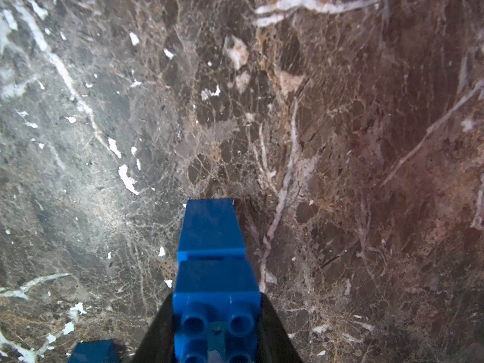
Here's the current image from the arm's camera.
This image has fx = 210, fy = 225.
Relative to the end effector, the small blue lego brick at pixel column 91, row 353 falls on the left.
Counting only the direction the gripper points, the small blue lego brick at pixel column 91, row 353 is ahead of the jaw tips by 0.037 m.
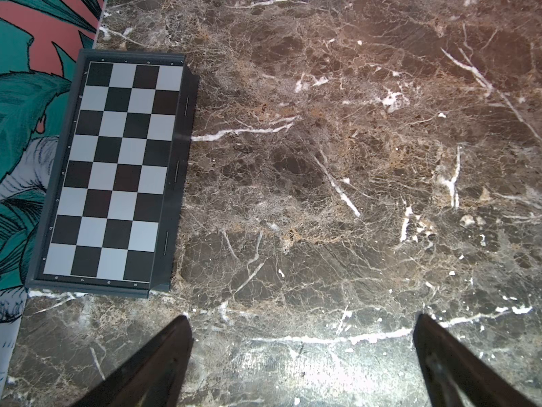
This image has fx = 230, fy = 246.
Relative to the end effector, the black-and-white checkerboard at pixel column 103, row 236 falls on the left.
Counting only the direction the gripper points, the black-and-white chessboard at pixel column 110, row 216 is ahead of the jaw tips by 0.139 m.
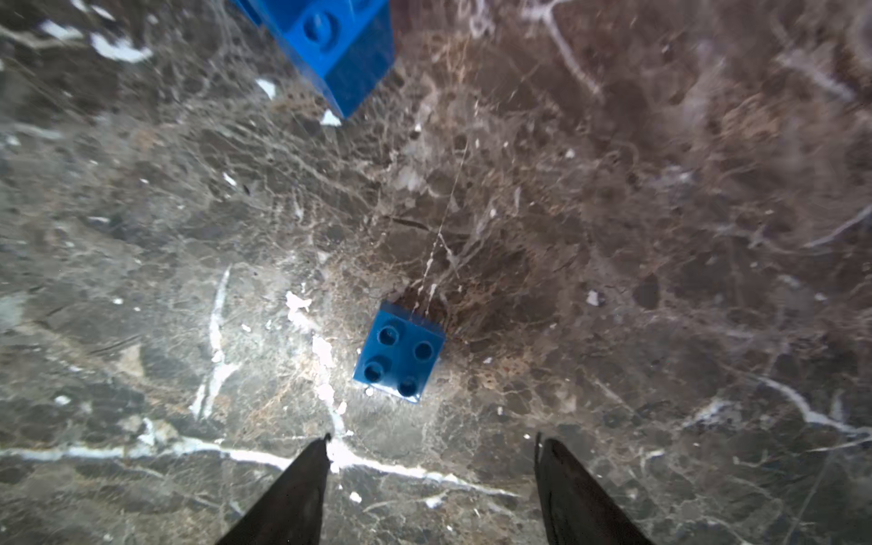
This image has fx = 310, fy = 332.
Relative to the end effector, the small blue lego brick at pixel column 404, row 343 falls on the left.
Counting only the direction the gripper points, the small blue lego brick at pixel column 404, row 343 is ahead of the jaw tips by 0.045 m.
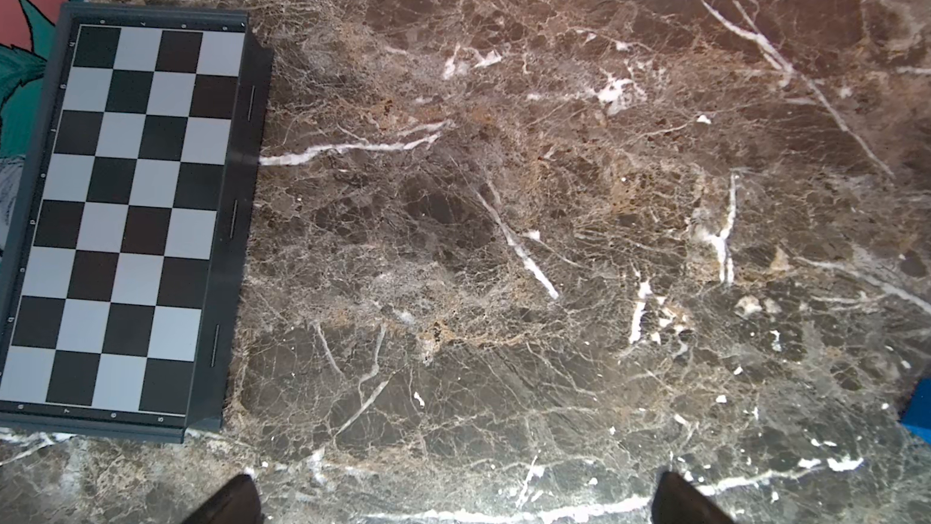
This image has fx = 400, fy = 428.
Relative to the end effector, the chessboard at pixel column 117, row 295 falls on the left.
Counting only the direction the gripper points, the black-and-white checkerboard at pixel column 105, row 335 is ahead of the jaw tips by 0.127 m.
